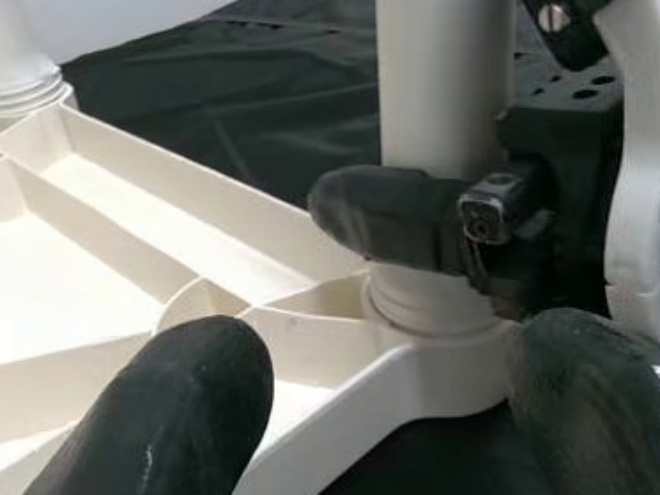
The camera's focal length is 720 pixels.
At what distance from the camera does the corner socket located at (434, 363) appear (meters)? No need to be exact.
0.21 meters

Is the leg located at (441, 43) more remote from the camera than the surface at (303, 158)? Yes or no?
No

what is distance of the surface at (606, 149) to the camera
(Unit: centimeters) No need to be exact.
15 centimeters

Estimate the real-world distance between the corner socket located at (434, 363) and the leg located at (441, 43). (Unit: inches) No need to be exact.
4 inches

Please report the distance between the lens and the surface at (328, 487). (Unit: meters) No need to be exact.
0.21 meters

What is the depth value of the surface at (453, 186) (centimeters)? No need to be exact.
18 centimeters

